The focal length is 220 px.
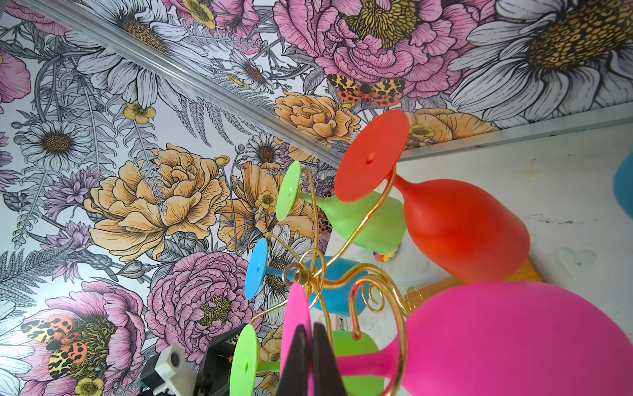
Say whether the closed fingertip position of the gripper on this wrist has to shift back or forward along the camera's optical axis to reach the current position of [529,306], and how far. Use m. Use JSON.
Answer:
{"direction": "forward", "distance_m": 0.023}

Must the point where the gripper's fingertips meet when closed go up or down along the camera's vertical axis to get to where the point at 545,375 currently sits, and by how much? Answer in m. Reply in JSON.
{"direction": "down", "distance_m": 0.017}

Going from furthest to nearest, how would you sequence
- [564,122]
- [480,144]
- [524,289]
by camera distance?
[480,144]
[564,122]
[524,289]

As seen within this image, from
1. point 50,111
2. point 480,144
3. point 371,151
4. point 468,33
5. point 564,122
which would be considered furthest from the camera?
point 50,111

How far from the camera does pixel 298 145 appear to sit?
794 mm

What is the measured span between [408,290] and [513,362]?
1.291 feet

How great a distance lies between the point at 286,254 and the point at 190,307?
13.03 inches

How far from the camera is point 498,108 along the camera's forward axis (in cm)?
38.2

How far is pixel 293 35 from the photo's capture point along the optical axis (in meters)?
0.39

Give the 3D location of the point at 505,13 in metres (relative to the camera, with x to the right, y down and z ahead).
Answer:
(0.224, -0.211, 0.255)

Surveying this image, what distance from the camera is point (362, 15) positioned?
31.6cm

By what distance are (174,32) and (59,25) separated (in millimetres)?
294

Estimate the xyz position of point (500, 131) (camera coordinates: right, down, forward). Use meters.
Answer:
(0.366, -0.140, 0.425)

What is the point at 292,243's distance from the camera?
0.81m

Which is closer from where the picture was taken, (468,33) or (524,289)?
(524,289)

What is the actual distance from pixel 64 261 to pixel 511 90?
99.8 cm

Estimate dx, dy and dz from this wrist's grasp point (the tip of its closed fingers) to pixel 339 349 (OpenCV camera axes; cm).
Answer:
(3.8, 11.3, 18.4)

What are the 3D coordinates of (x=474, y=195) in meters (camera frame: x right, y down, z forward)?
(0.142, -0.012, 0.192)

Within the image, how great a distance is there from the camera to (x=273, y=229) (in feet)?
2.56

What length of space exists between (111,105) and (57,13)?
0.19 metres

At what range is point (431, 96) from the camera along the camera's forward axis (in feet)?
1.35

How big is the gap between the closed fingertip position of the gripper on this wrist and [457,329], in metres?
0.08

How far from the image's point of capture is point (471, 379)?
4.03 inches

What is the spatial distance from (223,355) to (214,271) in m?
0.34

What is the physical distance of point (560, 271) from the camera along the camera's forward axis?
0.960 ft

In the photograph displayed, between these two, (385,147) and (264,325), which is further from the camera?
(264,325)

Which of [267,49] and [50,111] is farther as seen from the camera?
[50,111]
